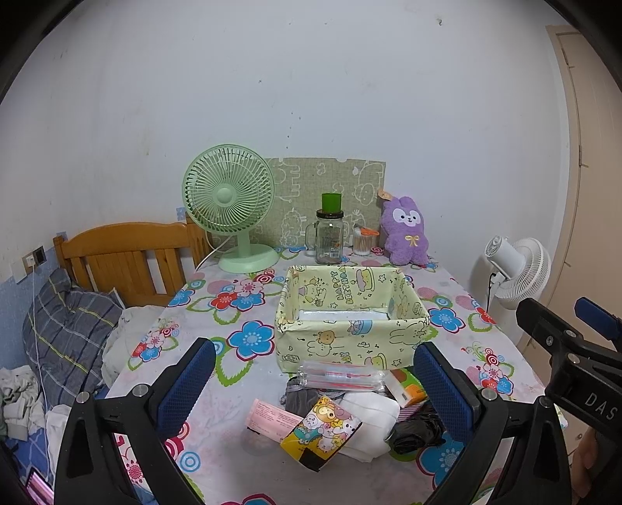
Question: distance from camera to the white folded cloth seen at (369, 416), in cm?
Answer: 22.7 cm.

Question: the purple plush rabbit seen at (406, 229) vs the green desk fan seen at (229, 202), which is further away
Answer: The purple plush rabbit.

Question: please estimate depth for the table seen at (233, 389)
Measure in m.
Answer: 0.288 m.

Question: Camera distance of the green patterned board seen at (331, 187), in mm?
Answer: 697 mm.

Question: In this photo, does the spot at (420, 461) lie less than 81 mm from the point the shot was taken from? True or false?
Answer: False.

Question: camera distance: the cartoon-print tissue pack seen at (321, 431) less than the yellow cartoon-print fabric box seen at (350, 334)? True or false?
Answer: True.

